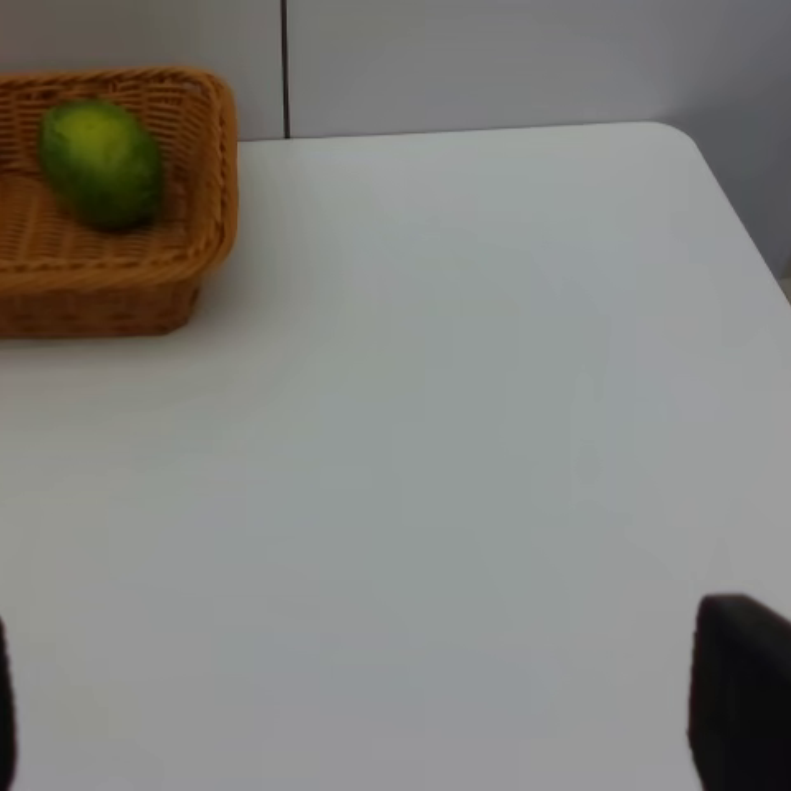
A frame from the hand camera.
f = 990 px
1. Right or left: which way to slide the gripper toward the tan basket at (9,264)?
Looks like left.
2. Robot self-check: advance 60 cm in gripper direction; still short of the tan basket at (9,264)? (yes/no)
no
